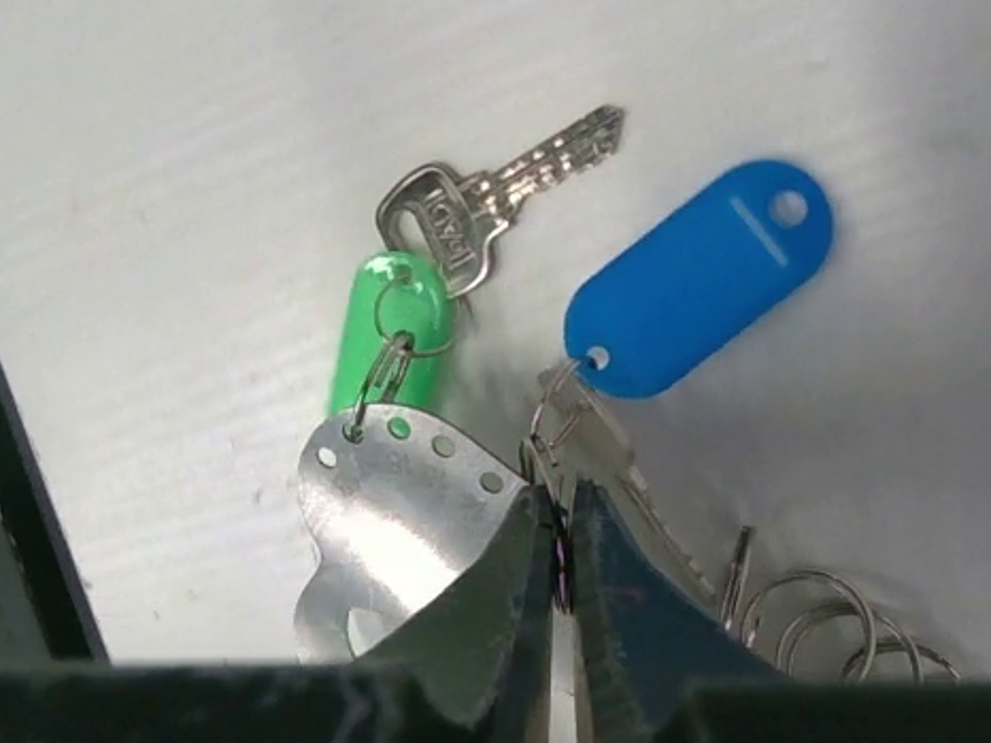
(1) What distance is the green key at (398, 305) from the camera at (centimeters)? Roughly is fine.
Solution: approx. 18 centimeters
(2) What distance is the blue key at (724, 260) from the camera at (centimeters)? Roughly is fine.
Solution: approx. 15 centimeters
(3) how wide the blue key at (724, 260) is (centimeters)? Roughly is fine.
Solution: approx. 2 centimeters
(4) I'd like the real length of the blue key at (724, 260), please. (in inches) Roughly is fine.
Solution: approx. 2 inches
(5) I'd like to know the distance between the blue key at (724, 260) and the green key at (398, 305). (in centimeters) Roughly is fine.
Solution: approx. 7 centimeters
